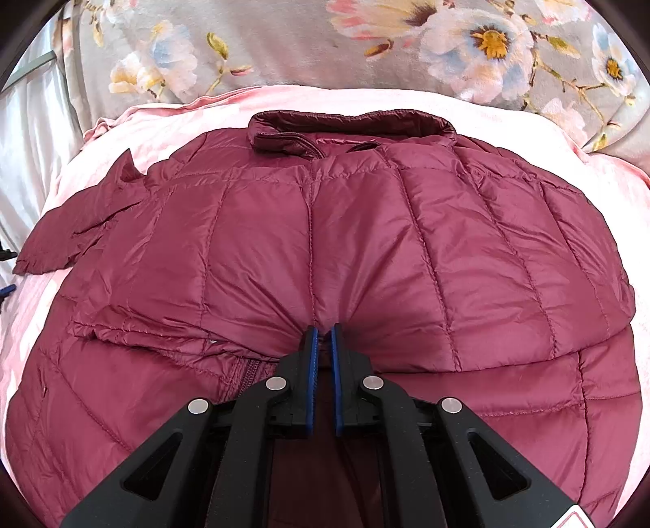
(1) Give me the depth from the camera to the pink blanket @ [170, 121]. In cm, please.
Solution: 36.9 centimeters.
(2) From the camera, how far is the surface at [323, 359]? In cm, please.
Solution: 10.6 centimeters.
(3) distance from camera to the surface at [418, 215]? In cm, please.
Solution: 13.1 centimeters.
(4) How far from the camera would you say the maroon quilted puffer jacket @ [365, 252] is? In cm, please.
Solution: 12.6 centimeters.
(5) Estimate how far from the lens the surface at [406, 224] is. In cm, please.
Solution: 12.9 centimeters.
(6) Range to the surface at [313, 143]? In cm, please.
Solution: 21.6 centimeters.
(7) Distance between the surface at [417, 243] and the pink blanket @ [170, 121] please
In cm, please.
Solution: 52.5 centimeters.
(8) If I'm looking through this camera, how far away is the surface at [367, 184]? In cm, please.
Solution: 15.2 centimeters.
